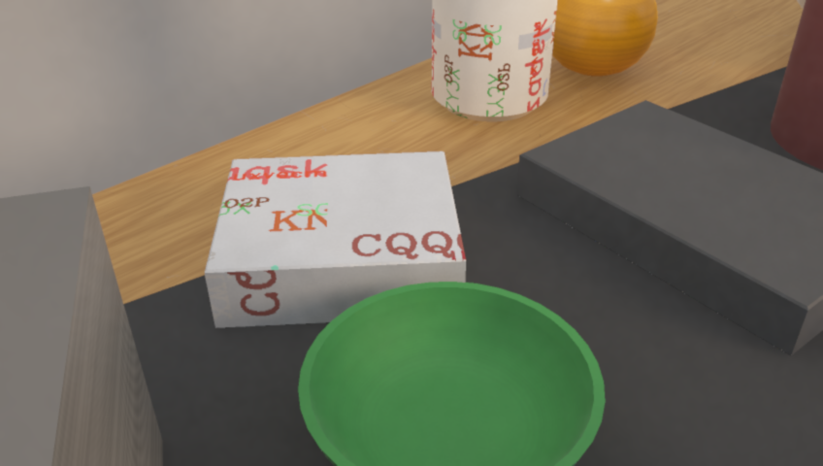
Q1. Report the depth value at the bowl @ (450, 382). [inches]
A1. about 9.8 inches

Q2. Find the depth of the box @ (693, 214). [inches]
A2. about 11.7 inches

Q3. depth of pixel (257, 296)
[inches]
A3. about 10.6 inches

Q4. Is distance camera to pixel (132, 378) smaller than 4.9 inches?
A4. nope

Q5. Which sits closer to the camera, pixel (66, 232) or pixel (210, 270), in this frame?
A5. pixel (66, 232)

Q6. Estimate, in the real 3D scene, the distance from the box @ (693, 214) to the bowl @ (450, 382). [inches]
A6. about 4.7 inches

Q7. Measure the straight-line distance from pixel (210, 270) to pixel (237, 316). [inches]
A7. about 0.8 inches

